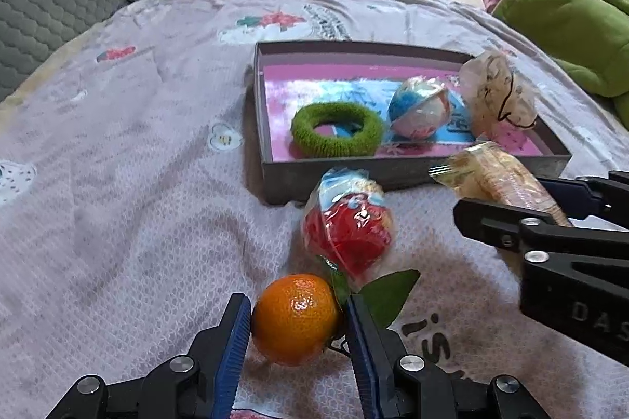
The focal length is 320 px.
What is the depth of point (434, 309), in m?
0.166
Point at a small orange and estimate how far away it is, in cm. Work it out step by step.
Pixel: (295, 319)
Opposite edges: (261, 293), (326, 342)
Apparent size = √((326 - 261)² + (342 - 293)²) = 81 px
Real size ≈ 3.0 cm
Depth = focal length · real size / apparent size = 320 · 3.0 / 81 = 11.9 cm
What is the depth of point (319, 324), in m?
0.110
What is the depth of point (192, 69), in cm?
34.5
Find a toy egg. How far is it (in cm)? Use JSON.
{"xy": [419, 106], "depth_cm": 23.0}
